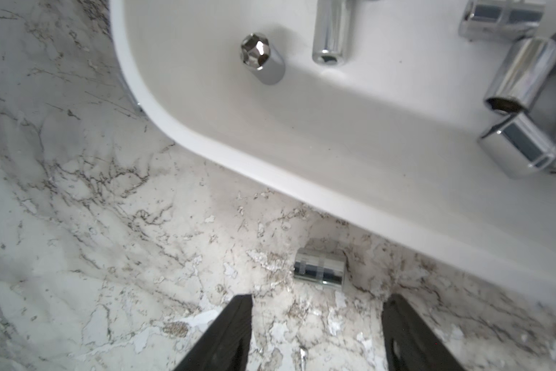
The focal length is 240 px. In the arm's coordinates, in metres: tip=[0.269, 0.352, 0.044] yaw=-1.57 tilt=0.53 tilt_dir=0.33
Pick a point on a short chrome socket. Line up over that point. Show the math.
Short chrome socket: pixel (318, 267)
Where the gripper would land: (320, 288)
Error right in the picture ~ -0.001 m
Error up in the picture ~ 0.009 m
Picture right, in the arm's axes = (cos(yaw), sin(yaw)) = (cos(-1.57), sin(-1.57)) = (0.001, -1.000)
Picture up, in the arm's axes = (-sin(yaw), cos(yaw)) = (1.000, 0.001)
Move = error right * picture right + error up * picture up = -0.001 * (0.001, -1.000) + 0.009 * (1.000, 0.001) = (0.009, 0.001) m
Target = tip + move = (0.269, 0.352) + (0.009, 0.001) = (0.278, 0.353) m
Distance to move = sqrt(0.009**2 + 0.001**2) = 0.009 m
Already lined up (within 0.02 m)? 0.009 < 0.02, so yes
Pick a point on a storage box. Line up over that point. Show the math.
Storage box: pixel (225, 162)
Where the gripper would land: (320, 288)
Error right in the picture ~ -0.019 m
Error up in the picture ~ 0.052 m
Picture right, in the arm's axes = (cos(yaw), sin(yaw)) = (cos(-1.57), sin(-1.57)) = (0.001, -1.000)
Picture up, in the arm's axes = (-sin(yaw), cos(yaw)) = (1.000, 0.001)
Move = error right * picture right + error up * picture up = -0.019 * (0.001, -1.000) + 0.052 * (1.000, 0.001) = (0.052, 0.019) m
Target = tip + move = (0.269, 0.352) + (0.052, 0.019) = (0.321, 0.371) m
Distance to move = sqrt(0.052**2 + 0.019**2) = 0.055 m
Already lined up (within 0.02 m)? 0.055 >= 0.02, so no
